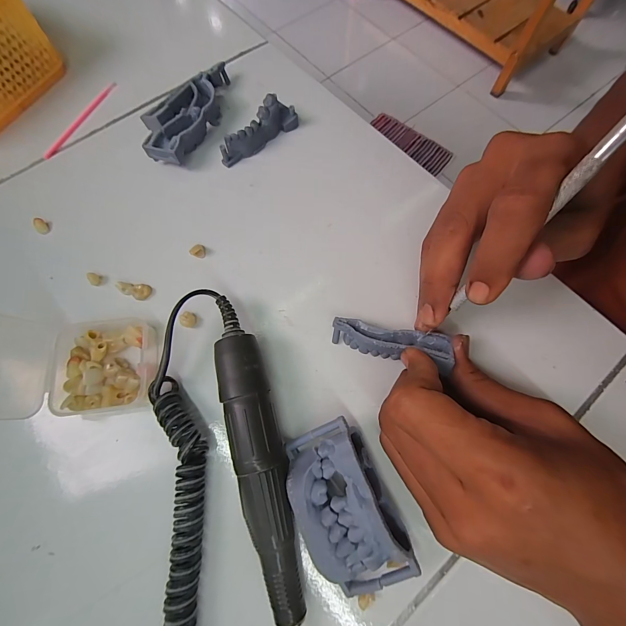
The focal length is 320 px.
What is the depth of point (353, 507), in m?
0.152
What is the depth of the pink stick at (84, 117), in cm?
27.3
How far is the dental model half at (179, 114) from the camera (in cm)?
26.2
